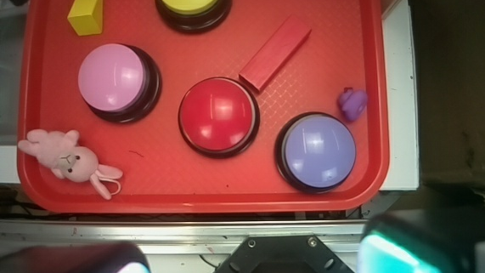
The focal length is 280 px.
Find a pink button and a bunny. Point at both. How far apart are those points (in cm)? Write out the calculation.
Pink button: pixel (112, 70), depth ≈ 27.3 cm
Bunny: pixel (55, 150), depth ≈ 27.4 cm
Gap across the image ≈ 10.0 cm
Depth gap = 27.4 − 27.3 = 0.1 cm
Total distance = √(gap across the image² + depth gap²) = √(10.0² + 0.1²) = 10.0 cm
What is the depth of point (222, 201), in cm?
29.4
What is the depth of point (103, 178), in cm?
28.8
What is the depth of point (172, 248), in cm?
28.8
